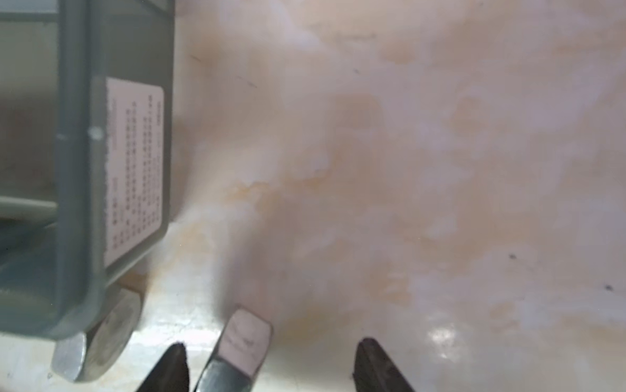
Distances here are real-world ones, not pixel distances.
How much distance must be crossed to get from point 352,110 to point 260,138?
0.028 metres

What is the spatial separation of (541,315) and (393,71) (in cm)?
7.7

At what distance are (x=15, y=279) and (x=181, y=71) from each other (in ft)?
0.211

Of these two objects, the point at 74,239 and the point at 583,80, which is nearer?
the point at 74,239

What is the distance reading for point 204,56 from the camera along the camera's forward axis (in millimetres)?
100

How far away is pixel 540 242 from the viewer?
0.108 metres

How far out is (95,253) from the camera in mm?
64

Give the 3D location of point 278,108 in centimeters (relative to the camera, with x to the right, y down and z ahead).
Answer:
(-1.1, -2.4, 10.2)

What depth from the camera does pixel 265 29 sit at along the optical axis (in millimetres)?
99

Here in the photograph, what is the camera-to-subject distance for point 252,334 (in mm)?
107

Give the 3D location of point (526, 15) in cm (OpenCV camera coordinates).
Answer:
(5.6, -4.5, 9.8)

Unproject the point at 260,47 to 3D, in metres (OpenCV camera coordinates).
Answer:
(-0.016, -0.040, 0.099)

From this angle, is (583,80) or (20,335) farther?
(583,80)

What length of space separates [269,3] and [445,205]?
74mm

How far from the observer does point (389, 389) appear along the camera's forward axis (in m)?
0.080

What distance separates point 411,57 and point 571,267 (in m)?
0.070

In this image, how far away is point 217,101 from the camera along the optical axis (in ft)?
0.336

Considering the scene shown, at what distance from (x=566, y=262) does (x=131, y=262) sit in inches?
4.56

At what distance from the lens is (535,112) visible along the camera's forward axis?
10.2cm

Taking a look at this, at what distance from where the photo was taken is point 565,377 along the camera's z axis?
0.114 meters

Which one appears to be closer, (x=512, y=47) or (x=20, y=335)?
(x=20, y=335)
